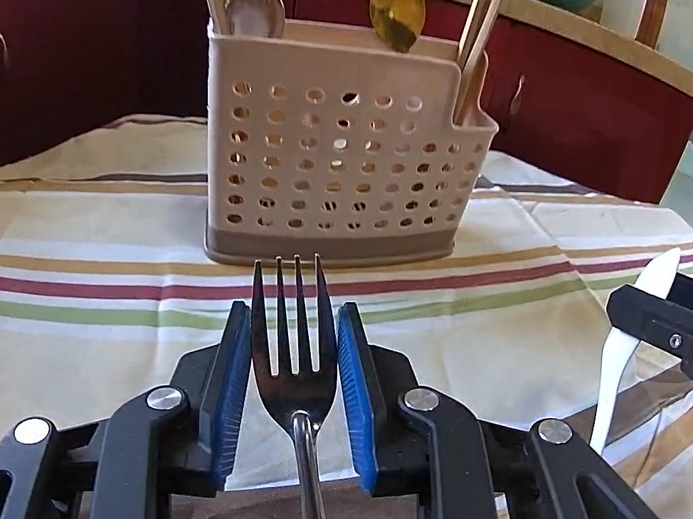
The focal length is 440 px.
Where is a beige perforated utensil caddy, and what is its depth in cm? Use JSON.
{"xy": [340, 156], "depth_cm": 24.4}
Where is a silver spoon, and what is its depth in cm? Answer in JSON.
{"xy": [253, 4], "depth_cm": 22.8}
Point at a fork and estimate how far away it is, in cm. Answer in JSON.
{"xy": [297, 399], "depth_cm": 11.2}
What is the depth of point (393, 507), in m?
0.159
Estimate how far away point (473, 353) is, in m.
0.238
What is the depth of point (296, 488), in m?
0.164
